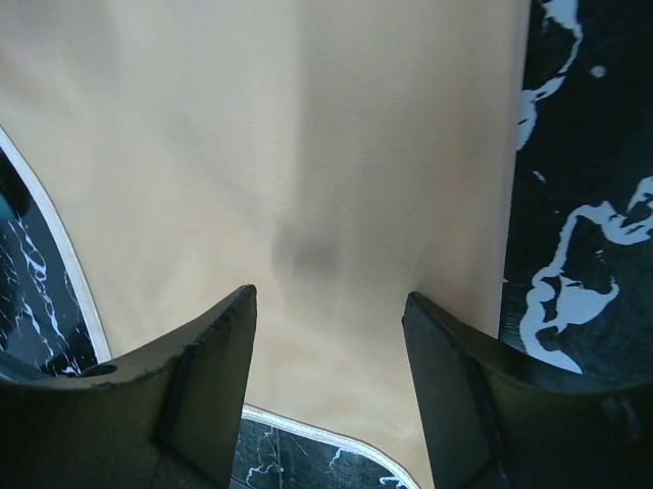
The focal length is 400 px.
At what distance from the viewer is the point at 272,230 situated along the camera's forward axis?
16.9cm

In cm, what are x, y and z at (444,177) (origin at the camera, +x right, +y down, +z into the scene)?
(3.7, -2.3, 12.8)

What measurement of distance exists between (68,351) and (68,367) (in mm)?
23

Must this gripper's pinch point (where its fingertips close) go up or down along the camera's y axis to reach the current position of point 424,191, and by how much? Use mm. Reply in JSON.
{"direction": "up", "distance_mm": 39}

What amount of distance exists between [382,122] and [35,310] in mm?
332

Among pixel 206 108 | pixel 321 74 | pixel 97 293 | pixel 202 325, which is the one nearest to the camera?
pixel 202 325

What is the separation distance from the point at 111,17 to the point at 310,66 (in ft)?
0.309

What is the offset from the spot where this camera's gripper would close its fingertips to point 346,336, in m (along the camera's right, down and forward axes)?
(0.009, 0.019, 0.025)

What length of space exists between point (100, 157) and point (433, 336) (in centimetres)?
18.5

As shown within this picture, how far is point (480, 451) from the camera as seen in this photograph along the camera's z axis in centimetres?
7.4

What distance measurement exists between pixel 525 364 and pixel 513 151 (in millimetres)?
64

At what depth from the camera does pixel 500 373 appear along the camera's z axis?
0.243ft

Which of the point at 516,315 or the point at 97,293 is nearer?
the point at 516,315

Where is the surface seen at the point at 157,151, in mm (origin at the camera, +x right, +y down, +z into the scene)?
(-79, -44, 180)

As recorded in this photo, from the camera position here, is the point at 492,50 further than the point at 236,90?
No

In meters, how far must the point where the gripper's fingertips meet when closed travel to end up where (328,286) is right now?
0.020

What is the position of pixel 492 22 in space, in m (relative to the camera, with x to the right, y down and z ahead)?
(0.044, -0.061, 0.106)

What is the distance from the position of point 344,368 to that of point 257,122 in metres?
0.113

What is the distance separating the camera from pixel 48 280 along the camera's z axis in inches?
11.33

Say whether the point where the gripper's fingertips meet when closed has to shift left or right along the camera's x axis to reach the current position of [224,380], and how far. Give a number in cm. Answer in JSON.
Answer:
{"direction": "left", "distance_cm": 2.7}

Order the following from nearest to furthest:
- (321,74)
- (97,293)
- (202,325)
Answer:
(202,325) < (321,74) < (97,293)

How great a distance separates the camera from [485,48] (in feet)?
0.359

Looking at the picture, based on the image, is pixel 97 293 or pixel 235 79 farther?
pixel 97 293

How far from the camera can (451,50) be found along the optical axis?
113 millimetres

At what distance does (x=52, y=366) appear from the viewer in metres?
0.352

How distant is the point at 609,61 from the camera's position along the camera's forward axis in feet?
0.323

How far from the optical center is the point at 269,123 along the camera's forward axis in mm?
149
